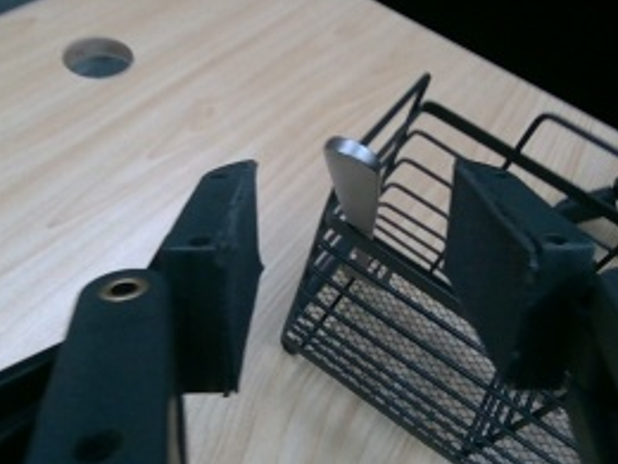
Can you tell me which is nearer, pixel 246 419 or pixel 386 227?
pixel 246 419

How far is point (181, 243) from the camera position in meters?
0.08

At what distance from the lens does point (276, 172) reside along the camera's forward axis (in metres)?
0.35

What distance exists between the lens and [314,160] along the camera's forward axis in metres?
0.36

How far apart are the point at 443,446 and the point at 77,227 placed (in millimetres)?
230

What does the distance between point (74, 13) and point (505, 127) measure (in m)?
0.36

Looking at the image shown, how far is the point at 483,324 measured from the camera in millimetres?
93

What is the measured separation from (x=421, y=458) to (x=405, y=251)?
0.413 feet

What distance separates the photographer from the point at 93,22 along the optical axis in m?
0.41

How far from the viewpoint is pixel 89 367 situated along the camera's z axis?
0.06 meters

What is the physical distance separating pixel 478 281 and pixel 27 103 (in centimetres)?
35.1

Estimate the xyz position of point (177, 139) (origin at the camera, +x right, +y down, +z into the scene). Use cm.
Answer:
(-9.0, -6.3, 35.3)

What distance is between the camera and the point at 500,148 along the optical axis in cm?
20.6

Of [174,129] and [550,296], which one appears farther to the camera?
[174,129]

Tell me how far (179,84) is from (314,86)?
0.10m

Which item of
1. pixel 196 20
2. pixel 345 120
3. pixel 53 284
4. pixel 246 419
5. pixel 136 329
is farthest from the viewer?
pixel 196 20

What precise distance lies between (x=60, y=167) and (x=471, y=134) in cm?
24.9

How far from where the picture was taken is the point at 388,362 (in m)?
0.28

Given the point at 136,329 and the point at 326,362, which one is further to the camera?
the point at 326,362

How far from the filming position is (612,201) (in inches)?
13.28

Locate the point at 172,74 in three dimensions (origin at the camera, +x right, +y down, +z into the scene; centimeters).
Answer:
(-10.3, -11.9, 39.1)

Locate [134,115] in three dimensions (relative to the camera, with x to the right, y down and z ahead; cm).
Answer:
(-12.1, -8.1, 36.0)

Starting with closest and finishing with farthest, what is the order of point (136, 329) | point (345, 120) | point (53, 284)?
point (136, 329)
point (53, 284)
point (345, 120)
